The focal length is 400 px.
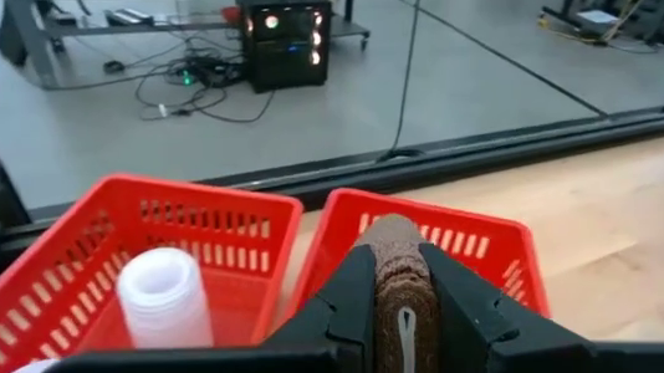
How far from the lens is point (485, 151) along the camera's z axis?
35.4 cm

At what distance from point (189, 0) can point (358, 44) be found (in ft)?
3.868

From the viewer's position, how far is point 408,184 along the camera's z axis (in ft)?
1.071

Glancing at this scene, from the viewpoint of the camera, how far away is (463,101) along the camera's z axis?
2350 millimetres

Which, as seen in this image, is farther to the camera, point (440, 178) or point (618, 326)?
point (440, 178)

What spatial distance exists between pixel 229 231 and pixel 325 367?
0.680 ft

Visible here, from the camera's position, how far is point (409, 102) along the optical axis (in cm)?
228.4

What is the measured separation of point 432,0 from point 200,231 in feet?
14.571

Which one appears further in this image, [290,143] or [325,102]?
[325,102]

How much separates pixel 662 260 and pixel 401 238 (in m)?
0.288

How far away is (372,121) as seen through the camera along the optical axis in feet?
6.853

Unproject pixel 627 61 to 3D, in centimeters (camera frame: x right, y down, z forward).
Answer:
(240.2, -101.8, 310.3)

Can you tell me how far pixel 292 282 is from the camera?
9.63 inches

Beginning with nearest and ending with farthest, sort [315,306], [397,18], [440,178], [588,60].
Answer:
[315,306]
[440,178]
[588,60]
[397,18]

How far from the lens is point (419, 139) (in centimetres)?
197.4

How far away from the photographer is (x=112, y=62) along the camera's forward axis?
7.847 feet

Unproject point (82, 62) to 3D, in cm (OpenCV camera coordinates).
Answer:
(-144.4, -71.9, 242.1)

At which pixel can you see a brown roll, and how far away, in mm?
(394,259), 93 mm
